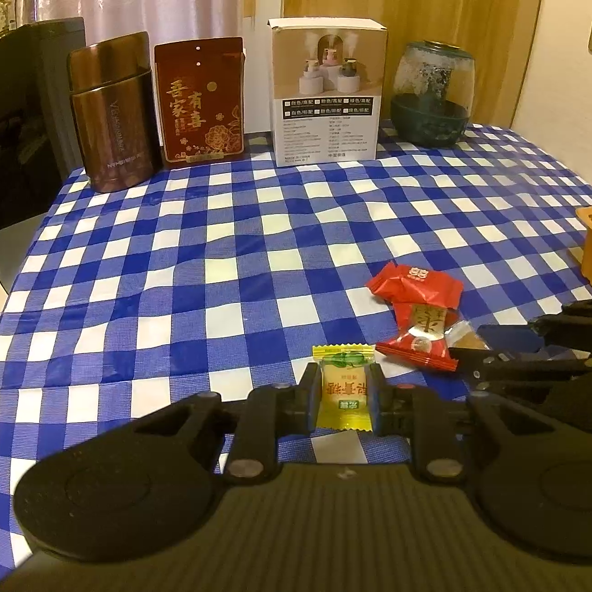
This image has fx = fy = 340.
Prompt: If the picture were reflected across its vertical centre line, is the red packet at (398, 282) then to the left or right of the brown canister?
[A] right
[B] left
Response: B

Prompt: To approach the brown canister, should a gripper at the image's centre head left or right in the picture?
[A] left
[B] right
Response: A

Prompt: Which way should a virtual pan shift the view, right or left, so that the red packet at (398, 282) drifts toward the edge?
[A] left
[B] right
Response: A

